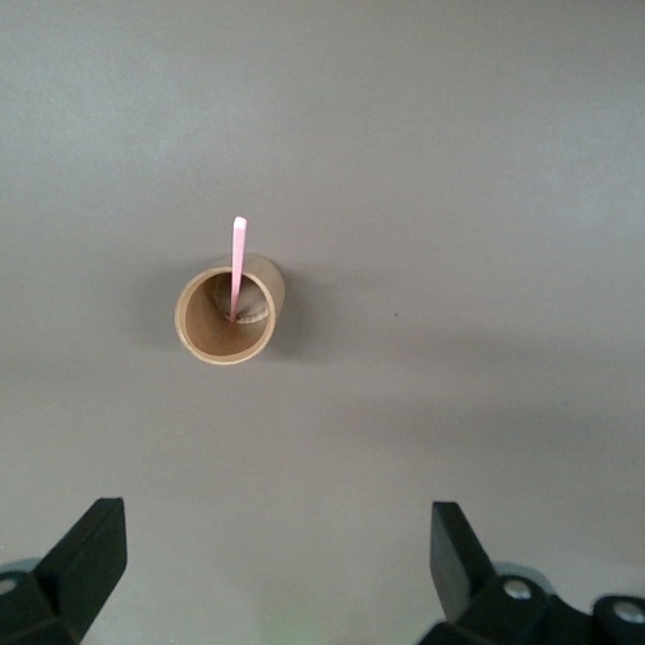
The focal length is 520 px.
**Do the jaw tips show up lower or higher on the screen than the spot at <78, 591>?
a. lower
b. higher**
b

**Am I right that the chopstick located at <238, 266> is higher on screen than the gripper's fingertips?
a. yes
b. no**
a

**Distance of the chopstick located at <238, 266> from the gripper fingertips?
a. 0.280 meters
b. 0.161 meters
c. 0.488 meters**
a

